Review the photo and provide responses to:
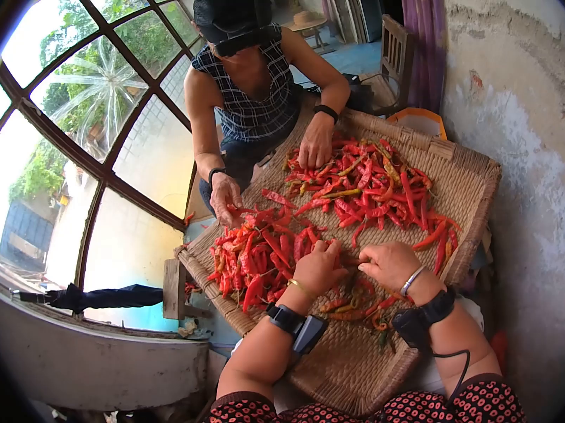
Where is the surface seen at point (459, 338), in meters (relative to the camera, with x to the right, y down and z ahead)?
(0.240, 0.182, 0.186)

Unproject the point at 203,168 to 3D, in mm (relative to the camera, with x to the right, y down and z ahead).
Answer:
(-221, -119, 572)

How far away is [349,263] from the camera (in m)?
0.441

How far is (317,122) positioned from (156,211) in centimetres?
97.2

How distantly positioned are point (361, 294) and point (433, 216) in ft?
0.768

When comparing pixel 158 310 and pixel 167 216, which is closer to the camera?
pixel 158 310

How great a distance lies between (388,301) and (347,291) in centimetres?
9.1

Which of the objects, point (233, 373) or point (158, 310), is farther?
point (158, 310)

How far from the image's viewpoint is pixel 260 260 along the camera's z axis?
1.467ft

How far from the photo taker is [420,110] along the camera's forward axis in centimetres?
62.3

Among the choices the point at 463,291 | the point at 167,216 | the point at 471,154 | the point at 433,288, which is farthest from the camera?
the point at 167,216

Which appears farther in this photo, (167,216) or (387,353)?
(167,216)

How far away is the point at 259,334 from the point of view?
307 millimetres

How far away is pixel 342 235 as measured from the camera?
0.473 m

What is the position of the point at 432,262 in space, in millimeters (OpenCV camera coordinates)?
(323, 115, 381)

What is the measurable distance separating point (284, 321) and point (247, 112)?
59.3cm

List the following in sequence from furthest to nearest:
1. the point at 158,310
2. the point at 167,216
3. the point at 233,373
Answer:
1. the point at 167,216
2. the point at 158,310
3. the point at 233,373

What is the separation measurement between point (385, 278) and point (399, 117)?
646mm

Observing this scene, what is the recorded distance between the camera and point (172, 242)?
1100 mm

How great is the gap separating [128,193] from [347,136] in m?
1.009

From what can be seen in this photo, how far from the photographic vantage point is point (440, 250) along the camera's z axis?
1.226 feet

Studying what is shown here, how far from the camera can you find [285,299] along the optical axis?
0.346 metres

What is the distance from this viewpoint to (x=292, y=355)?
317mm
